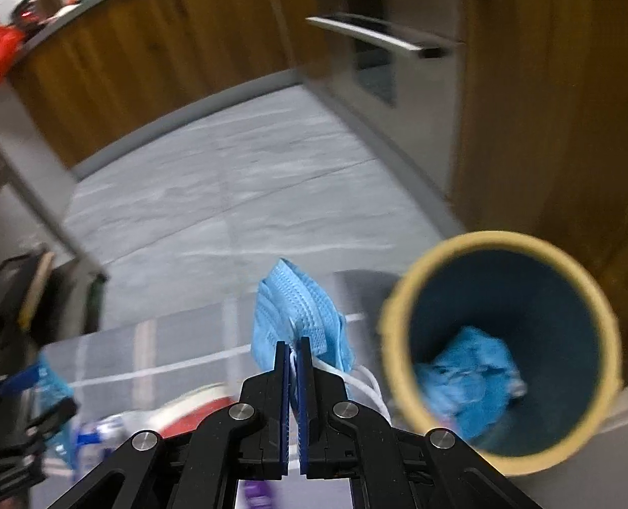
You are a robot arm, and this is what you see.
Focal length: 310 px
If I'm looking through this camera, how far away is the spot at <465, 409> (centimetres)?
36.4 cm
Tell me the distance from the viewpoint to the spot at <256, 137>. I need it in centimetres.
105.5 cm
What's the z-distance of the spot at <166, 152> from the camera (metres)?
1.144 m
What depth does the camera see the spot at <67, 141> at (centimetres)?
105.5 cm
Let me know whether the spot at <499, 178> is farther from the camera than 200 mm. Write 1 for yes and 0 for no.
1
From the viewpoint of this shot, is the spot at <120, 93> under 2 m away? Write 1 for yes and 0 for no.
1
